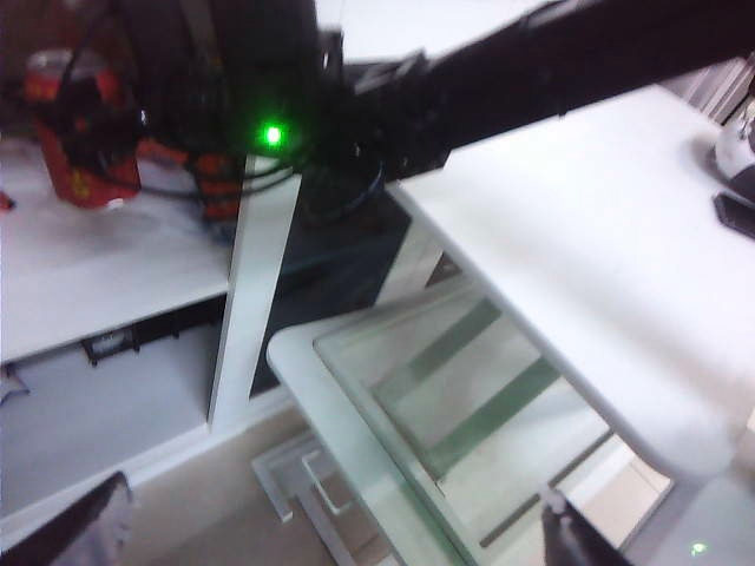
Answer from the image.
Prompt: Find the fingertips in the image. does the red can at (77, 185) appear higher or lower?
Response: Higher

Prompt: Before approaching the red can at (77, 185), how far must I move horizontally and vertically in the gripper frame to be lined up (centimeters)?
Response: Left 23.2 centimeters, then down 5.4 centimeters

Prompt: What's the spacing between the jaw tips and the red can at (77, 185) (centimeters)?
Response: Roughly 40.8 centimeters

